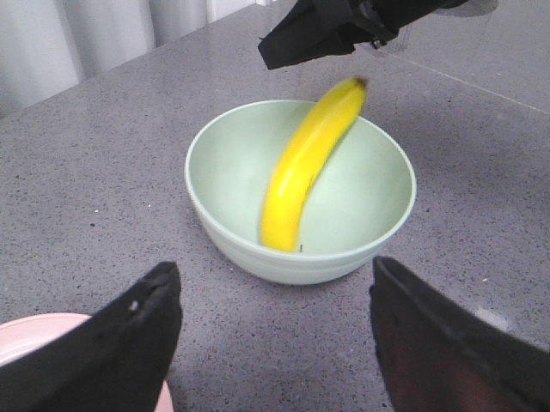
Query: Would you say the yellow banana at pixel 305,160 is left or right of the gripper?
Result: Right, no doubt.
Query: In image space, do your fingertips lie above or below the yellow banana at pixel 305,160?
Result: In the photo, the fingertips are below the yellow banana at pixel 305,160.
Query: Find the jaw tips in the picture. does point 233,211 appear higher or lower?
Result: Point 233,211 is higher in the picture.
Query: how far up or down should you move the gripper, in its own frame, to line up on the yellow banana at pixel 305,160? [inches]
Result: Move the gripper 1.4 in down.
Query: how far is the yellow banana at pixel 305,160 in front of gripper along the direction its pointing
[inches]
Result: Close to 10.3 in.
